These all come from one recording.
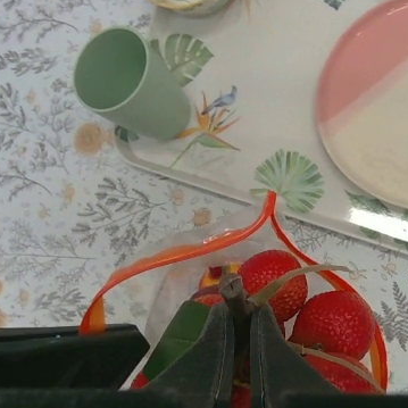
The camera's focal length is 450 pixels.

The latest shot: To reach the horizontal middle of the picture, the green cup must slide right.
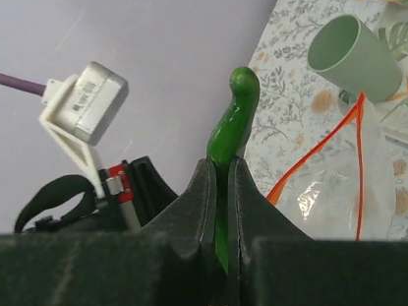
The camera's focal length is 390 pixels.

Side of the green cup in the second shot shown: right.
